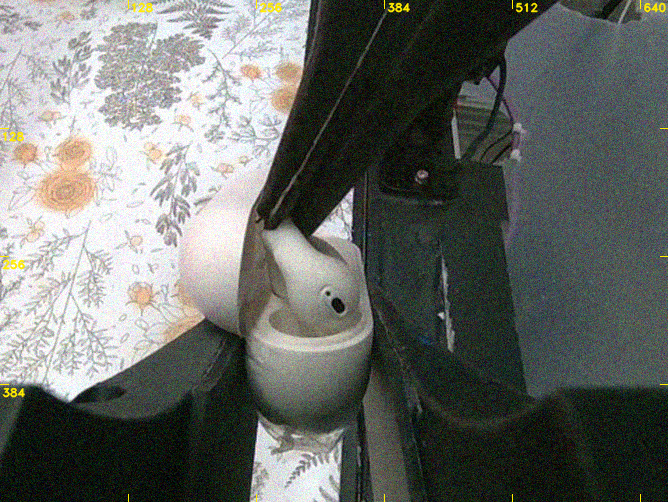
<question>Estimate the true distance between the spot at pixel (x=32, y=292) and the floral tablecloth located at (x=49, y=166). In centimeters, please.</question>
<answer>11.8 cm</answer>
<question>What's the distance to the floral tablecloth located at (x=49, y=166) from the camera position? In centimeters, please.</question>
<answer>44.3 cm</answer>
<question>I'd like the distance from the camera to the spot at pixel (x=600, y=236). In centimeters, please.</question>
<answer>49.0 cm</answer>
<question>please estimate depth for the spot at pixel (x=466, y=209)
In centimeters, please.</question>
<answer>48.3 cm</answer>
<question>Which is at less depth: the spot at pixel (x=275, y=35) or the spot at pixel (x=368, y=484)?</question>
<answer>the spot at pixel (x=368, y=484)</answer>
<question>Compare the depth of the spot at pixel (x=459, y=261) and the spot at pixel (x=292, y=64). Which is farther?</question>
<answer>the spot at pixel (x=292, y=64)</answer>
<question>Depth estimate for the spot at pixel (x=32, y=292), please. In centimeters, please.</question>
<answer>38.5 cm</answer>
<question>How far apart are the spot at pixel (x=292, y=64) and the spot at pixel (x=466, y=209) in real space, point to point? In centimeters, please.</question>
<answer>23.3 cm</answer>
